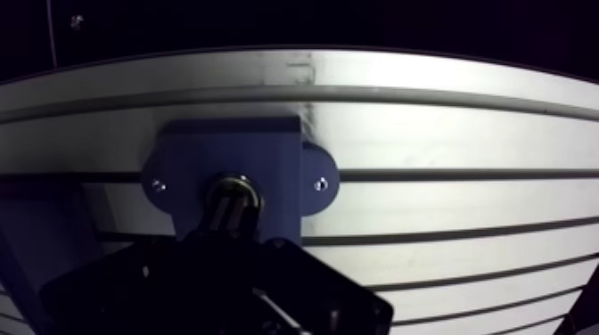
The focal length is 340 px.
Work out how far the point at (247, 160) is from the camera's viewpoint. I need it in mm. 170 mm
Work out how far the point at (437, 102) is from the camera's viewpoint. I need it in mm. 187 mm
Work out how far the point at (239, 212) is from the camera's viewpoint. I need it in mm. 158 mm
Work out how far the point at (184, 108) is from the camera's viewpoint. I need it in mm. 182 mm
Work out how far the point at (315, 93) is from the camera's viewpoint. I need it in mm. 184 mm
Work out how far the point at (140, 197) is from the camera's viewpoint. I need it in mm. 209 mm
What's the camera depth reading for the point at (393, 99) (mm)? 186 mm
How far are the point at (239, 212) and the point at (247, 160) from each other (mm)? 28 mm
